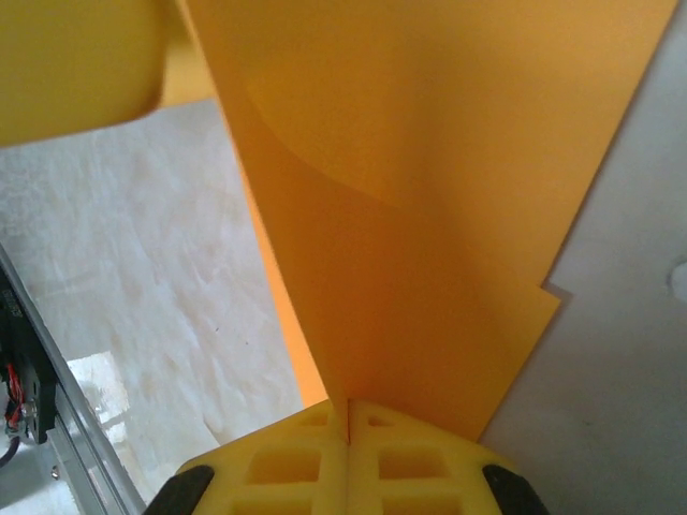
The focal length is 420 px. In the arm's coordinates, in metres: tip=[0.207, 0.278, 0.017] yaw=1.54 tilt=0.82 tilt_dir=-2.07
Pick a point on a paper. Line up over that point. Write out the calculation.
Paper: pixel (429, 215)
Spot straight below the gripper: (367, 410)
Offset right in the picture ≈ 0.016 m
Offset up in the picture ≈ 0.046 m
Picture right, in the arm's axes = (cos(yaw), sin(yaw)) = (cos(1.54), sin(1.54)) = (0.031, 1.000)
Picture up, in the arm's axes = (-sin(yaw), cos(yaw)) = (-1.000, 0.031)
Move = offset right × picture right + offset up × picture up = 0.016 × (0.031, 1.000) + 0.046 × (-1.000, 0.031) = (-0.046, 0.017) m
Goal = tip + move = (0.207, 0.278) + (-0.046, 0.017) = (0.161, 0.295) m
Length of the move = √((-0.046)² + 0.017²) = 0.049 m
Lined up before moving (within 0.02 m)? 0.049 ≥ 0.02, so no
